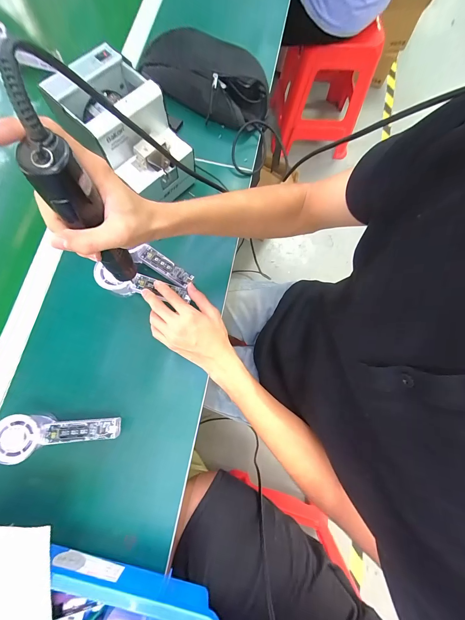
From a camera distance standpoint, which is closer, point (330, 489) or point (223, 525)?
point (330, 489)

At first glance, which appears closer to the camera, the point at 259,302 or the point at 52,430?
the point at 52,430

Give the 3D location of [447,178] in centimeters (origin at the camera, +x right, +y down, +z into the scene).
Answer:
(16.4, -10.0, 20.1)

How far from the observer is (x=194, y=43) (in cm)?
53.6

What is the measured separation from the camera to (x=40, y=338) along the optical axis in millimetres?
402

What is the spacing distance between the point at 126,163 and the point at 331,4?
1125mm

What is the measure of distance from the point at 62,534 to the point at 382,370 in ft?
1.545

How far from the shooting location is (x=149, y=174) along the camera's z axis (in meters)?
0.434

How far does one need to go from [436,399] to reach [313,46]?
1422 millimetres

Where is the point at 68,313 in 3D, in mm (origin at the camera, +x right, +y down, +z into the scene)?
(-260, 5, 417)

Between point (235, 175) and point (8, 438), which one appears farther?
point (235, 175)

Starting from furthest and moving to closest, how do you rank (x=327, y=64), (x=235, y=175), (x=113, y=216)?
1. (x=327, y=64)
2. (x=235, y=175)
3. (x=113, y=216)

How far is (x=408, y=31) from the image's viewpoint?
1.344m

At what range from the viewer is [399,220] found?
0.250m

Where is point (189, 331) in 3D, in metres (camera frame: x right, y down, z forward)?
(-0.062, 0.031, 0.381)

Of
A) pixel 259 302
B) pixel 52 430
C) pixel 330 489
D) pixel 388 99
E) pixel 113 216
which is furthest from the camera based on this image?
pixel 388 99

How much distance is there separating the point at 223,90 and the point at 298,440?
25.86 inches

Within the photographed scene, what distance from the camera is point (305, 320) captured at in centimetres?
50.2

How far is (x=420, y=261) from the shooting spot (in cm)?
22.8

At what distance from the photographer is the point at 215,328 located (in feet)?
1.323

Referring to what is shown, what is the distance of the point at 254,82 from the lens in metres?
0.521

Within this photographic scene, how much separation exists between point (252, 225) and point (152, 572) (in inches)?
19.33

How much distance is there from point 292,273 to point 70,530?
48.31 inches
